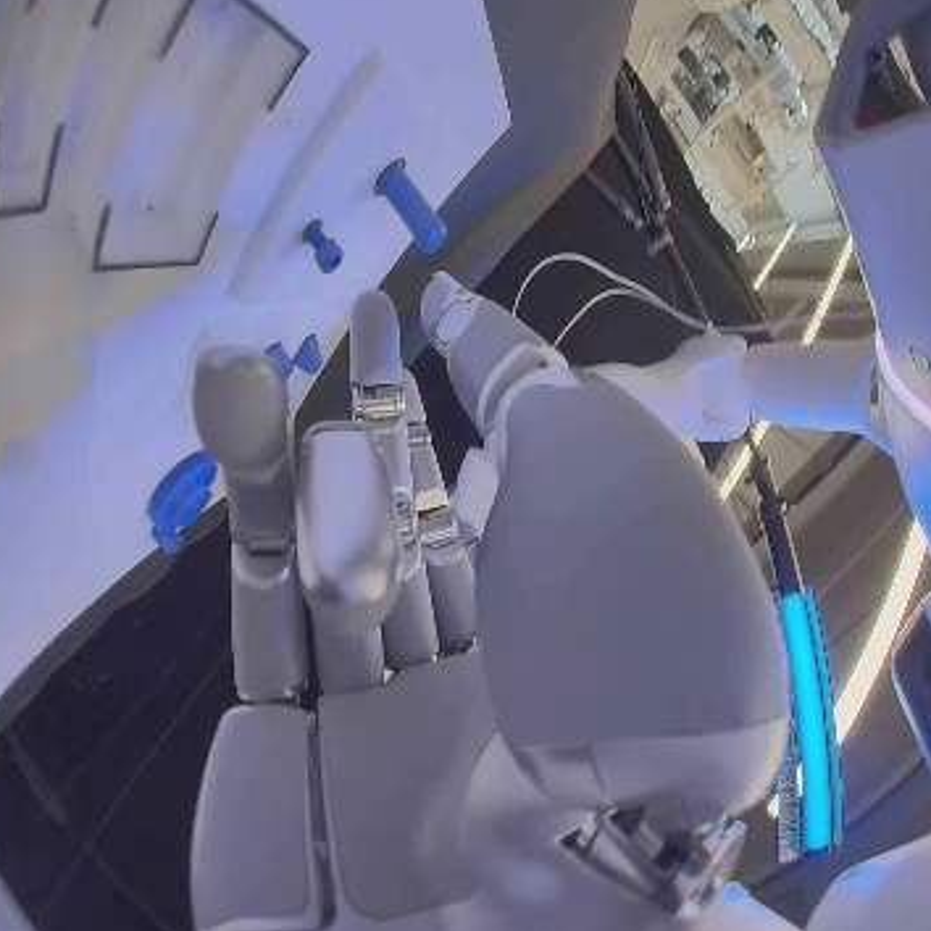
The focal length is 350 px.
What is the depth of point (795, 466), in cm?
297.1
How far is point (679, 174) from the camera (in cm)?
120.6
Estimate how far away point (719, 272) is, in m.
1.29
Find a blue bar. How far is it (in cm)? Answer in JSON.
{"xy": [395, 185], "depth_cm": 16.4}
